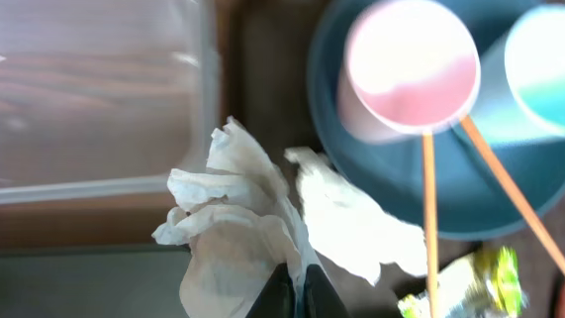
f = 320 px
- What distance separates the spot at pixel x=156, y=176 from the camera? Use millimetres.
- The depth is 244 millimetres.
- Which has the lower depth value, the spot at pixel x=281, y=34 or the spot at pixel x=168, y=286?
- The spot at pixel x=168, y=286 is in front.
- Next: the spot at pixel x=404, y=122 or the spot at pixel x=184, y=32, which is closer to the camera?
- The spot at pixel x=404, y=122, I think.
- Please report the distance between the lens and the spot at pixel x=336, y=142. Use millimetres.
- The spot at pixel x=336, y=142 sits about 235 millimetres away.
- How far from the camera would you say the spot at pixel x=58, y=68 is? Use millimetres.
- About 255 millimetres from the camera.
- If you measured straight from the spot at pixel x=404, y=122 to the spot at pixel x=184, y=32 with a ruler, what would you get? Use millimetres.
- Close to 191 millimetres.
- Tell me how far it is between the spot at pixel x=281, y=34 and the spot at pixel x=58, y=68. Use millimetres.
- approx 176 millimetres
